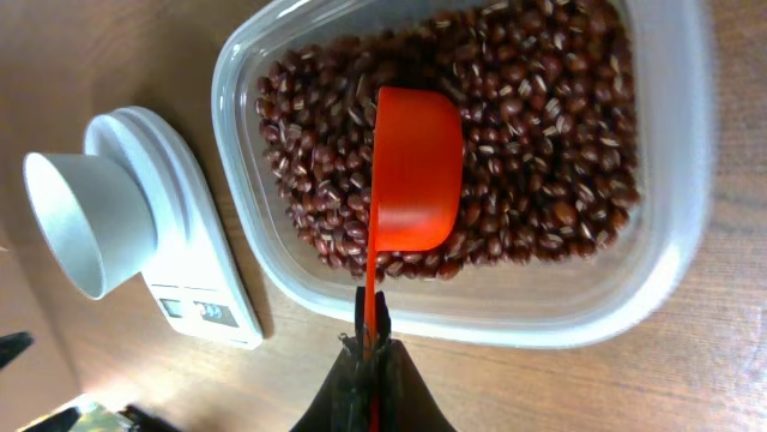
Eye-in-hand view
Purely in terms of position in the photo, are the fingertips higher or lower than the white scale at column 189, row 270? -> lower
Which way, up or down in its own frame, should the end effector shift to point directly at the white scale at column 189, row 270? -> down
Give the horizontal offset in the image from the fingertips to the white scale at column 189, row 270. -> 0.168m to the left
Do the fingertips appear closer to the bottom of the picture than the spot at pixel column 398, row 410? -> no
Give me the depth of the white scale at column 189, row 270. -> approx. 0.339m
